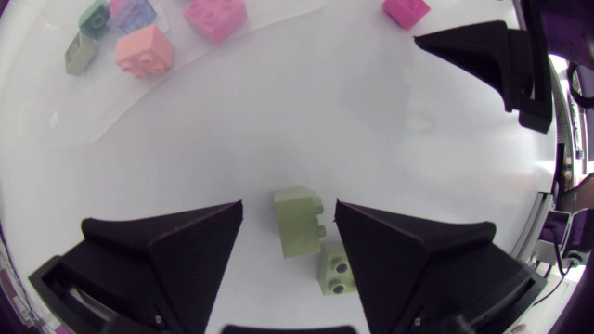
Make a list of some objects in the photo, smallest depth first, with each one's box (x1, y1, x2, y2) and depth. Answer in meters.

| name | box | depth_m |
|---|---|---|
| pink toy block | [115, 24, 173, 79] | 0.093 |
| green toy block | [274, 186, 326, 258] | 0.097 |
| pink toy block | [183, 0, 247, 44] | 0.107 |
| green toy block | [318, 242, 357, 295] | 0.109 |
| pink toy block | [382, 0, 431, 30] | 0.120 |

